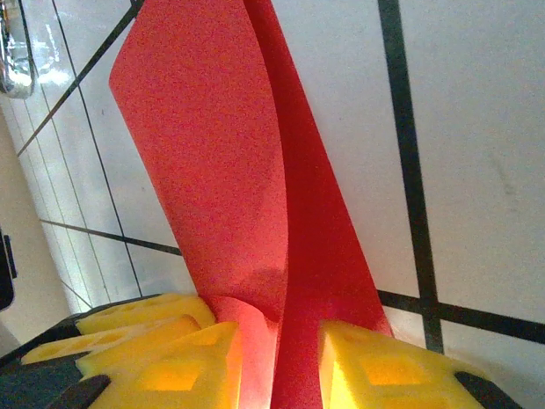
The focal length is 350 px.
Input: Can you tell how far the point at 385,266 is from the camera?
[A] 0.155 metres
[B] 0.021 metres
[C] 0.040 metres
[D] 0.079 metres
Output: [D]
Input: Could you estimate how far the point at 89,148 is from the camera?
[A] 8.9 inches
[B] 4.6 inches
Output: [A]
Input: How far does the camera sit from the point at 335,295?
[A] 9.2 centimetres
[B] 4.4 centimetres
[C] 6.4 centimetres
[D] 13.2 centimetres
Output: [A]
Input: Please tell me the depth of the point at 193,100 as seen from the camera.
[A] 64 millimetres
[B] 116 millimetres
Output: [B]
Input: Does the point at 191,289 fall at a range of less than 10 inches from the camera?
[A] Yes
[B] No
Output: [A]
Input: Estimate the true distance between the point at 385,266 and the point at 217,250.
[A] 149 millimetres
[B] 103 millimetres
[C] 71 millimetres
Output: [C]
